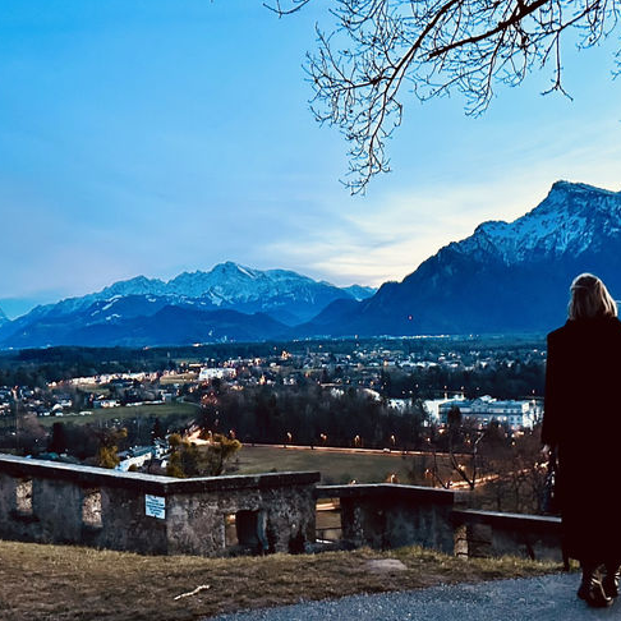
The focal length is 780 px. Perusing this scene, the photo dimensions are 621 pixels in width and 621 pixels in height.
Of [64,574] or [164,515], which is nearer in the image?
[64,574]

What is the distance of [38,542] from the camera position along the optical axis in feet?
30.1

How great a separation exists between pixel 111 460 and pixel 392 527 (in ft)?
130

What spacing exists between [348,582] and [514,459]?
4638cm

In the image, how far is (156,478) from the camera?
8.36m

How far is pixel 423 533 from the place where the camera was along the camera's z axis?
9.03m

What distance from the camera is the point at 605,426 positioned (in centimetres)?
516

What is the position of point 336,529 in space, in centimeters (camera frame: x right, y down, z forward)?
(51, 427, 1528)

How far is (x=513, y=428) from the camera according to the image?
222 ft

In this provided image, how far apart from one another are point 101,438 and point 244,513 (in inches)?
2195

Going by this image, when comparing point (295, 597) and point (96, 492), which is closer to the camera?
point (295, 597)

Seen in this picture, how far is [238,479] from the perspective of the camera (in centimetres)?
853

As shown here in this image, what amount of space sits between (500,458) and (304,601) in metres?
51.1

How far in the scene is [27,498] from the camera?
957 centimetres

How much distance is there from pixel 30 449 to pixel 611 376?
197ft

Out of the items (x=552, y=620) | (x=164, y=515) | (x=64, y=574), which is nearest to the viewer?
(x=552, y=620)

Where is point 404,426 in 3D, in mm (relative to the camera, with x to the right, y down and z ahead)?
(8945, 11011, 74506)

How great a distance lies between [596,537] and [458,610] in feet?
3.37

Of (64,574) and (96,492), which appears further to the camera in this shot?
(96,492)

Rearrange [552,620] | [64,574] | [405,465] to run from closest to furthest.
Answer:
[552,620] → [64,574] → [405,465]

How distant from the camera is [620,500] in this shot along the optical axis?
16.8 feet

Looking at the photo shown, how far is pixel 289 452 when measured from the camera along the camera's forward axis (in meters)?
67.0

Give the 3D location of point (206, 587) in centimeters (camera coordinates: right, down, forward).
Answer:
(-77, 205, 580)
